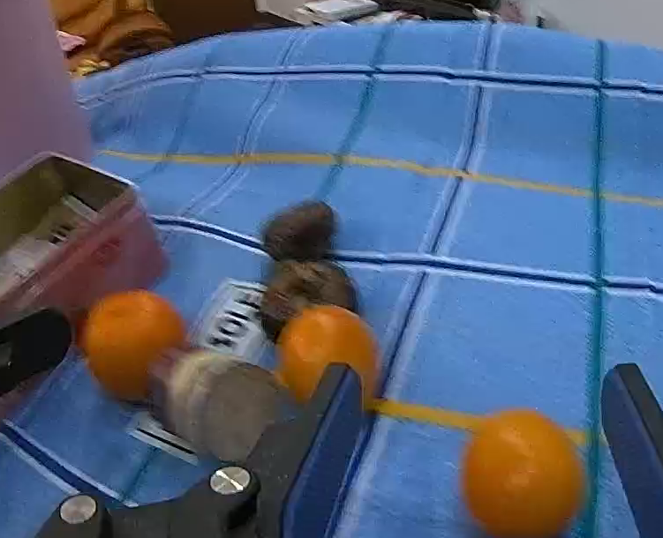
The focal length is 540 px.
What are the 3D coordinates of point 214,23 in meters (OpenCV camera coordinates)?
(-1.064, -1.954, 4.080)

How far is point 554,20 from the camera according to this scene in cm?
145.9

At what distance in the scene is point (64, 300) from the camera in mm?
242

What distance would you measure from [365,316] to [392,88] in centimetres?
18.7

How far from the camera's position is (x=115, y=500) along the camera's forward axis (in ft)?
0.587

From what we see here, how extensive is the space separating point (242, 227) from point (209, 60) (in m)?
0.204

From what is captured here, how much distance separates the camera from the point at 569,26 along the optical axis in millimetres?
1416

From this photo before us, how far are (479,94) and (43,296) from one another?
0.913 ft

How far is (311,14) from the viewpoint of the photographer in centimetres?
226.6

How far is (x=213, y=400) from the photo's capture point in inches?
6.73

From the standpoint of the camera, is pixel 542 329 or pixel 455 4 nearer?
pixel 542 329

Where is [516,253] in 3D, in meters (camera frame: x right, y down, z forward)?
(0.085, -0.007, 0.240)

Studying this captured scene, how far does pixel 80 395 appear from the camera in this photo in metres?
0.226

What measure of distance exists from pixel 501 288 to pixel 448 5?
1781 mm

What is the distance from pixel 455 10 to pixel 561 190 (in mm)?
1656

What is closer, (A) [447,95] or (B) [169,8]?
(A) [447,95]

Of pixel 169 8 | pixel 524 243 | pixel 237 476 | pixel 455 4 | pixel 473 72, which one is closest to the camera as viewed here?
pixel 237 476

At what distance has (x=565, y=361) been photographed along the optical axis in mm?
186

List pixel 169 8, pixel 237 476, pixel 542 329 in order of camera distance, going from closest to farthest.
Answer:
pixel 237 476 < pixel 542 329 < pixel 169 8

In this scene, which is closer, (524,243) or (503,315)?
(503,315)

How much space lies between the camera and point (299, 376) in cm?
18.4

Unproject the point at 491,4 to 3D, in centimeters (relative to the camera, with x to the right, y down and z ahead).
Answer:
(49.1, -87.9, 158.6)

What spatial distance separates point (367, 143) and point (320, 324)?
18.1 centimetres
